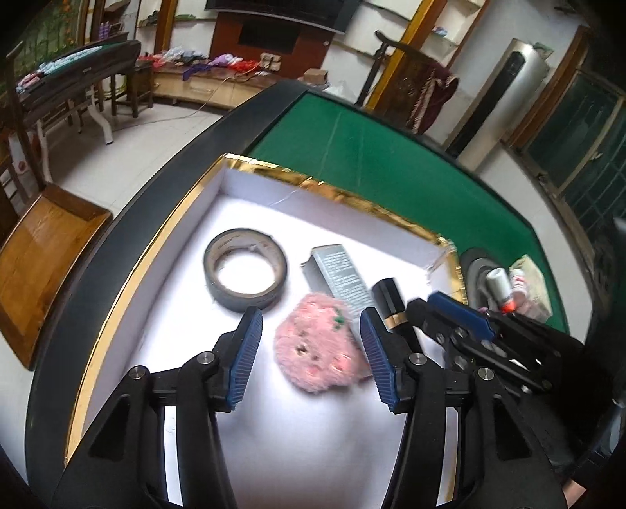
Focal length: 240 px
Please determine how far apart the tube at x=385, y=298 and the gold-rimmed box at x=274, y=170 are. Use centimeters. 13.3 centimetres
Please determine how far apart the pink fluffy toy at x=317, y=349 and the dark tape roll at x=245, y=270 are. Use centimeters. 7.7 centimetres
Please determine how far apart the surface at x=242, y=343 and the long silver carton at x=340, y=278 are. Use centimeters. 8.5 centimetres
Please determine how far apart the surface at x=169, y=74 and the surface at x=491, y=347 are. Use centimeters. 233.3 centimetres
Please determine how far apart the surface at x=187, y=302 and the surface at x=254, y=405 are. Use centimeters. 7.6 centimetres
